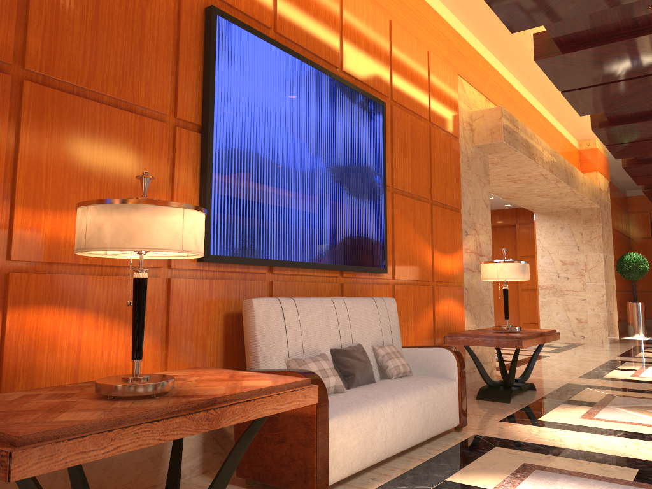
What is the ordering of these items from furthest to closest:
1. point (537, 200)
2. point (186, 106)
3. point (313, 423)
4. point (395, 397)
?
point (537, 200) → point (395, 397) → point (186, 106) → point (313, 423)

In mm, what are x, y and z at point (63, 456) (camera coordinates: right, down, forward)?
(-687, 614, 1475)

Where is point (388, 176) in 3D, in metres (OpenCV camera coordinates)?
(0.54, -0.39, 4.88)

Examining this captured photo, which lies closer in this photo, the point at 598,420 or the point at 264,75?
the point at 264,75

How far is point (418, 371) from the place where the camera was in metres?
4.13

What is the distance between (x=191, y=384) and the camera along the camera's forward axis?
2.23 meters

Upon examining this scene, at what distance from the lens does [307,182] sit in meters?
3.82

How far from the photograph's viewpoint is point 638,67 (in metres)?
5.79

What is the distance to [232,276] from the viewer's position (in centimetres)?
328

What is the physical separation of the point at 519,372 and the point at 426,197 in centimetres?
300

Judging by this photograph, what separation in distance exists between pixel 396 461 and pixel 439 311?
2.43 m

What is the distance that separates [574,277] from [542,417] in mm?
8025

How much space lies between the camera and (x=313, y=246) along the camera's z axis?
3.82 metres

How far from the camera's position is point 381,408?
10.1 feet

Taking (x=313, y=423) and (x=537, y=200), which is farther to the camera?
(x=537, y=200)

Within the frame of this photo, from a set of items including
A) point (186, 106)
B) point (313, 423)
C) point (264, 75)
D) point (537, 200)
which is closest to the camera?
point (313, 423)

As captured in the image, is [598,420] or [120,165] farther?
[598,420]

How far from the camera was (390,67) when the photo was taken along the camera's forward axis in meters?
5.09

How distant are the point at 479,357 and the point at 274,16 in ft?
14.7

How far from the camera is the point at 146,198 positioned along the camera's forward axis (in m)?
1.91

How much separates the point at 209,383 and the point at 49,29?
1664 mm

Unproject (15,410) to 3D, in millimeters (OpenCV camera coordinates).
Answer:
(-948, 575, 1723)

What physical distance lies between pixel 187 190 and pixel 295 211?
0.86m
